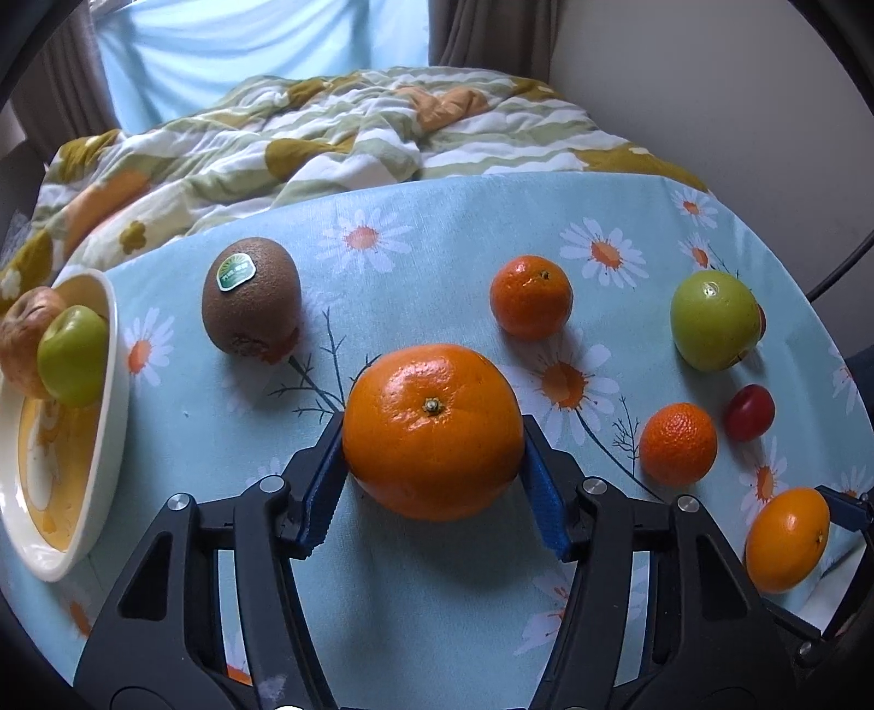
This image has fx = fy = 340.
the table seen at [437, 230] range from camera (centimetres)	18.6
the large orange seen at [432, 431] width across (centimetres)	5.3
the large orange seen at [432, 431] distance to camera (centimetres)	8.4
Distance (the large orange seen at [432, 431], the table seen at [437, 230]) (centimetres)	13.2
